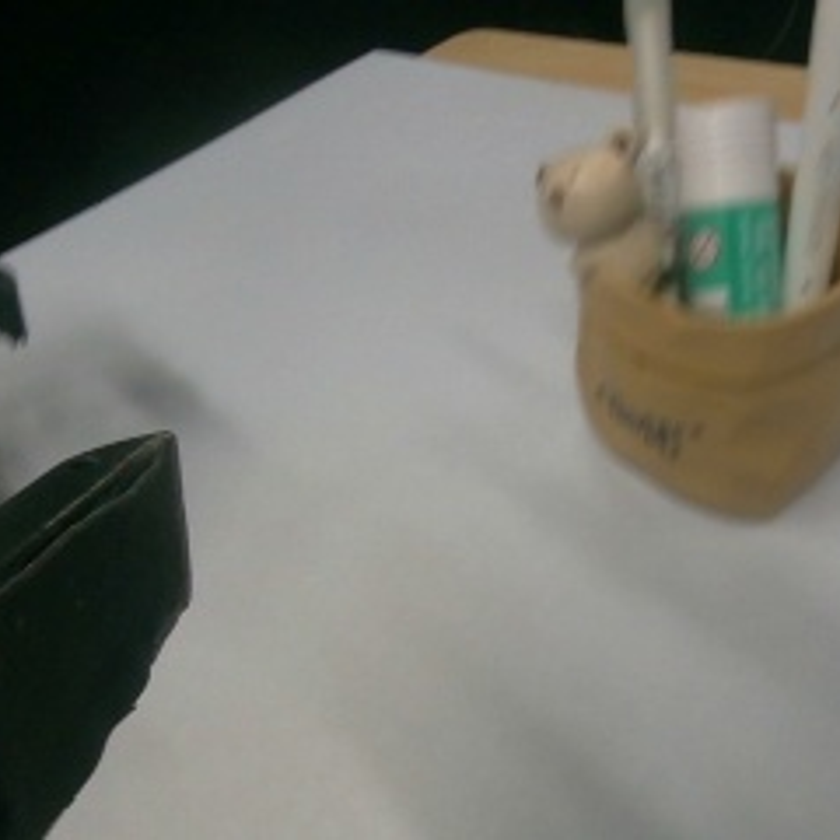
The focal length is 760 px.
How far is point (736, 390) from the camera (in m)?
0.185
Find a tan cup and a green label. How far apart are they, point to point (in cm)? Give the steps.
Tan cup: at (722, 400), depth ≈ 19.0 cm
Green label: at (729, 236), depth ≈ 19.7 cm
Gap in the image plane ≈ 4.3 cm
Depth gap = 19.7 - 19.0 = 0.7 cm
Straight-line distance = √(gap in the image plane² + depth gap²) = √(4.3² + 0.7²) = 4.4 cm
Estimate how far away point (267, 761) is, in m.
0.206
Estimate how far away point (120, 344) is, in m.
0.379
